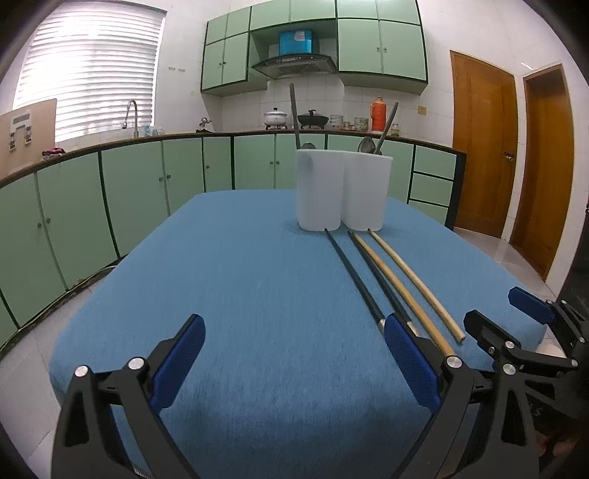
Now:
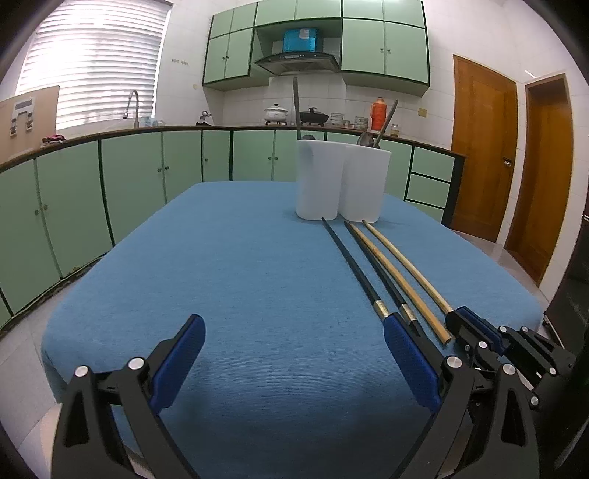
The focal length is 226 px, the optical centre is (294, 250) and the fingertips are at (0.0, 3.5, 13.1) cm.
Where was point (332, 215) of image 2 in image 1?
[335, 225]
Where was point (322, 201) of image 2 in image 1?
[324, 212]
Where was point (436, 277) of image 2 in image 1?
[440, 289]
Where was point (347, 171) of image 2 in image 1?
[348, 179]
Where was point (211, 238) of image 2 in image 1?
[213, 255]
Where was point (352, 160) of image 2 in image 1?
[353, 168]
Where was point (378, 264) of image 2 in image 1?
[383, 278]
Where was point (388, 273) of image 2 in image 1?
[393, 287]
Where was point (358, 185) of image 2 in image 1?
[360, 193]
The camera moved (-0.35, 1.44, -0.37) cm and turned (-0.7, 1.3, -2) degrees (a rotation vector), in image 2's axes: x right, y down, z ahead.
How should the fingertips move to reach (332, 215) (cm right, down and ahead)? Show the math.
In image 1: (335, 225)
Lens distortion: small
With the camera's turn undone = (335, 225) rotated by (0.7, -1.3, 2) degrees = (331, 224)
Disparity in y = 224 - 215 = 9 px, too small to triangulate
Estimated depth ≈ 35.2 cm
Right of the camera ≈ 6.1 cm
Down from the camera ≈ -5.6 cm
From the fingertips = (right, down, depth) - fingertips = (6.1, -5.6, 35.2) - (0.0, 3.5, 13.1) = (6.1, -9.1, 22.1) cm
Between the fingers? no
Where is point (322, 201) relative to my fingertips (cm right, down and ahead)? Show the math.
In image 1: (324, 212)
Lens distortion: small
With the camera's turn undone = (324, 212) rotated by (0.7, -1.3, 2) degrees = (320, 210)
Disparity in y = 210 - 201 = 9 px, too small to triangulate
Estimated depth ≈ 33.5 cm
Right of the camera = (x - centre x) · depth / focal length = (322 - 294) · 33.5 / 226 = 4.2 cm
Down from the camera = (y - centre y) · depth / focal length = (201 - 250) · 33.5 / 226 = -7.3 cm
From the fingertips = (right, down, depth) - fingertips = (4.2, -7.3, 33.5) - (0.0, 3.5, 13.1) = (4.2, -10.8, 20.4) cm
Between the fingers? no
